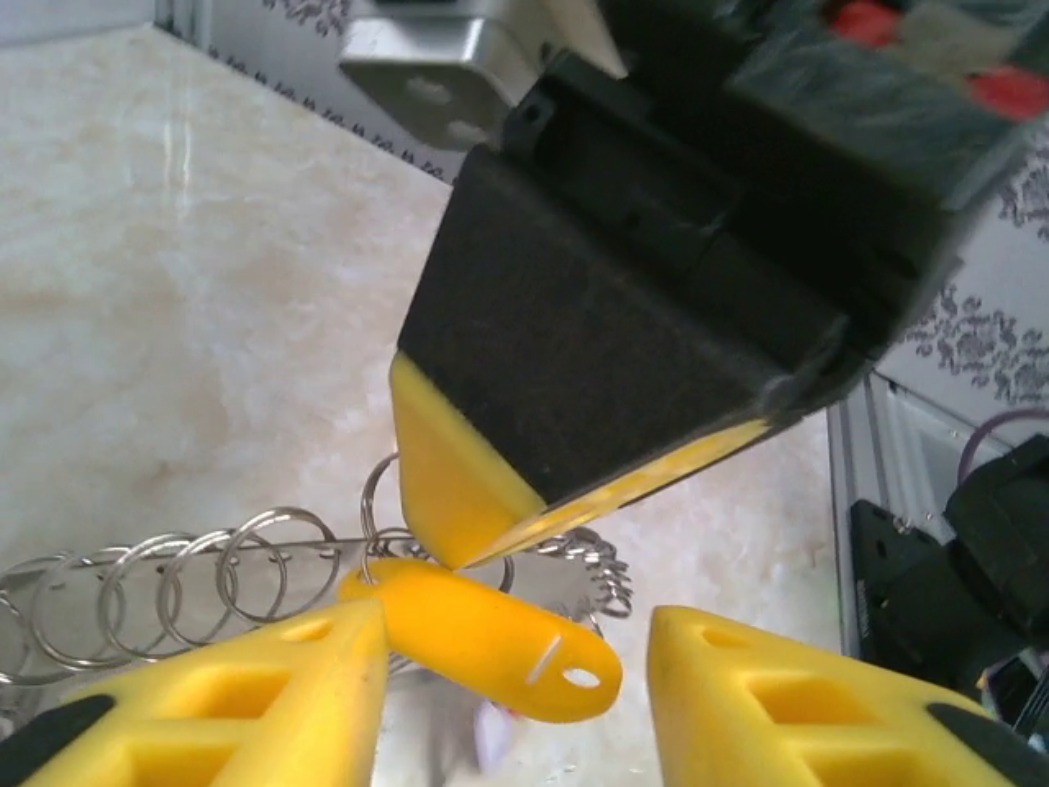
> What would the key measure tip to tip, in centimeters?
5.0
> Set the gripper width for the key: how wide is it, in centimeters?
1.6
> What distance separates the key from the camera, in centimeters?
10.5
